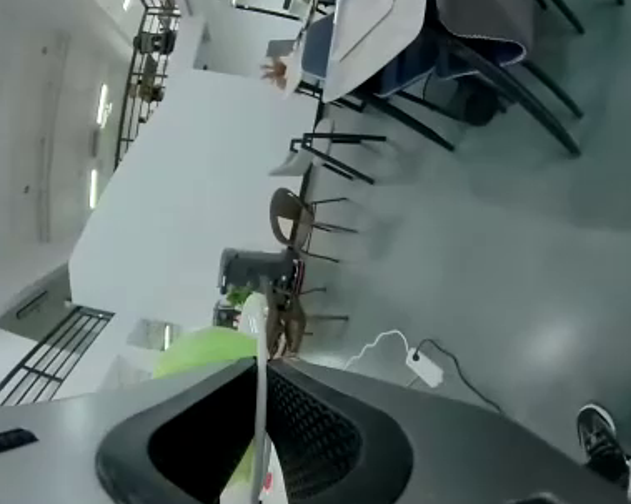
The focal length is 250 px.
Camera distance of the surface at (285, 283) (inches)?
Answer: about 126.5in
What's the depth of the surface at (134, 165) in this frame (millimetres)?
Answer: about 2721mm
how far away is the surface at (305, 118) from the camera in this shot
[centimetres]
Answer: about 316.8cm
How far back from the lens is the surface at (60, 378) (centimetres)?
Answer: about 201.5cm
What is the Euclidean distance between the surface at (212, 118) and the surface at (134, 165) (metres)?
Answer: about 1.284m
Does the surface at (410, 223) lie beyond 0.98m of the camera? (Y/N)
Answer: Y
